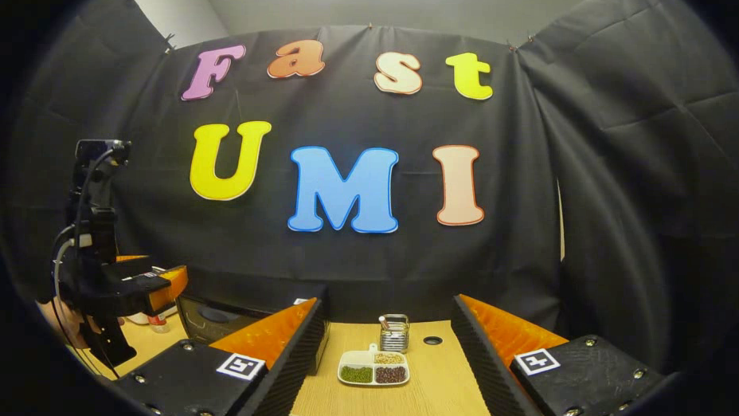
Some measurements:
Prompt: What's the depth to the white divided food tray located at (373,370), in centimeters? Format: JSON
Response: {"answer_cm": 44.9}

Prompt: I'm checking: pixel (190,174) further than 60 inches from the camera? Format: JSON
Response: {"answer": false}

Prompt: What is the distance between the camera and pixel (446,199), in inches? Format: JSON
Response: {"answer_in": 29.6}

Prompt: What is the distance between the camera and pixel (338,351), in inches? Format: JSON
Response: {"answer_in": 21.6}

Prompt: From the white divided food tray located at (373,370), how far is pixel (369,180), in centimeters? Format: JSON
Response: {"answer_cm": 57.9}

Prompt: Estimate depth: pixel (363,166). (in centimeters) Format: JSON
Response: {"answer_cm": 76.0}

